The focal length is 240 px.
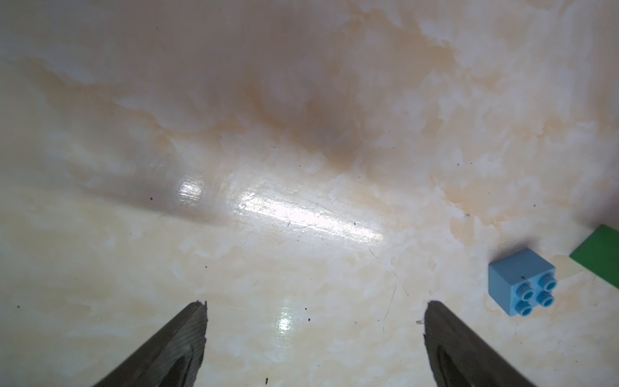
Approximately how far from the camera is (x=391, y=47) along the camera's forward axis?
0.332ft

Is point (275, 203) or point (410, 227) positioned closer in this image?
point (275, 203)

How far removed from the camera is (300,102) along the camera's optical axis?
0.105m

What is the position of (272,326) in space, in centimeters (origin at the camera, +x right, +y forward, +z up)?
(-2.4, 16.2, -8.2)

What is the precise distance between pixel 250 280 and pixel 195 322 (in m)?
0.045

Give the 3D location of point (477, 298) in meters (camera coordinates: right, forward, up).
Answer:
(0.130, 0.187, -0.076)

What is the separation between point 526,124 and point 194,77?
16.9cm

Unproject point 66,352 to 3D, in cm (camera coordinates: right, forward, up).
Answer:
(-14.3, 14.4, -8.7)

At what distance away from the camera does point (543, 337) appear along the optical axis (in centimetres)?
22.9

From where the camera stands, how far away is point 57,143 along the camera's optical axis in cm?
9.7

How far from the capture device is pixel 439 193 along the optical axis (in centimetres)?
13.8

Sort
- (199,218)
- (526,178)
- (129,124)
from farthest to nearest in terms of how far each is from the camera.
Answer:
1. (526,178)
2. (199,218)
3. (129,124)

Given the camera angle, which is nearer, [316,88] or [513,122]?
[316,88]

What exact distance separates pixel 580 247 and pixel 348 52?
8.91 inches

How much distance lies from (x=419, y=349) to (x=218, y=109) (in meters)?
0.226

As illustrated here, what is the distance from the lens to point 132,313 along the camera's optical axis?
14.0cm

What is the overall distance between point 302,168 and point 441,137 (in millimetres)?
74

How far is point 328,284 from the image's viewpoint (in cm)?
15.4

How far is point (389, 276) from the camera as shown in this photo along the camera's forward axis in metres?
0.160

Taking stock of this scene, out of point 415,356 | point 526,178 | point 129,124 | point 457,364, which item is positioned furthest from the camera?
point 415,356

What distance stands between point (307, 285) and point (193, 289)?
6.6 cm

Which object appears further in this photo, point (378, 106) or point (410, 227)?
point (410, 227)

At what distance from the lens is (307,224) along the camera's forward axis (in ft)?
0.435
